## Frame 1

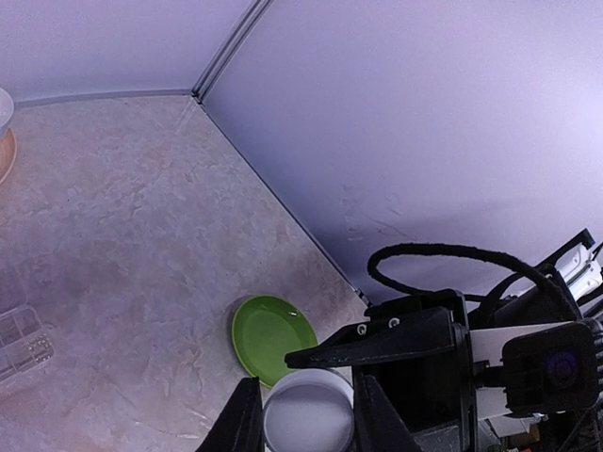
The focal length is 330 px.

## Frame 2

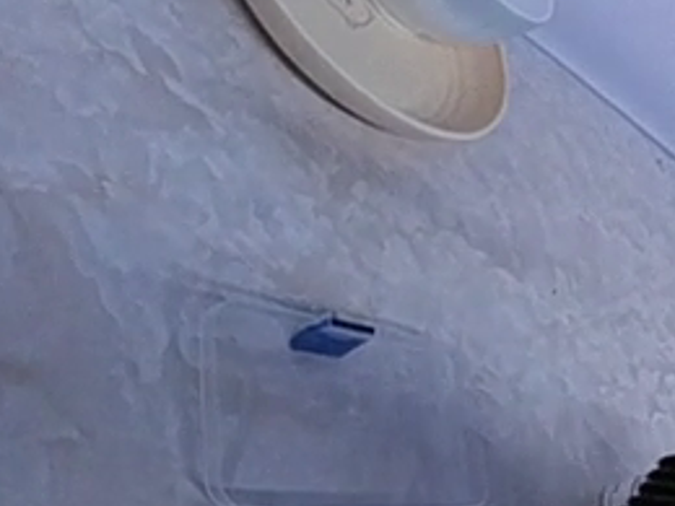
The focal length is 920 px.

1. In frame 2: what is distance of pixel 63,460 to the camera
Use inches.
10 inches
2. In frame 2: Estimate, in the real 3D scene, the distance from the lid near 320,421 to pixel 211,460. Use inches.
2 inches
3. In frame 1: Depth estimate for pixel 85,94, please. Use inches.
21 inches
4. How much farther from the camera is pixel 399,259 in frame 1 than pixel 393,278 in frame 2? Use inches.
13 inches
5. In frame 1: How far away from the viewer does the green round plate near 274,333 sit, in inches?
19 inches
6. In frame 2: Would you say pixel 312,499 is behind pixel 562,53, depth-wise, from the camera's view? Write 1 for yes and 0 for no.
0
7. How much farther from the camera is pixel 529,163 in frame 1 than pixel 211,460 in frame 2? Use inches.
10 inches
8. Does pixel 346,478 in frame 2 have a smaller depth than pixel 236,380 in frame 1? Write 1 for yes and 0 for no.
1
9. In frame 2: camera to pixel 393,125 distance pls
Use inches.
16 inches
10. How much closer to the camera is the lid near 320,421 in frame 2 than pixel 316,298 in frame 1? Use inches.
11 inches
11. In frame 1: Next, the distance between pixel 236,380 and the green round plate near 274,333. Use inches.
4 inches
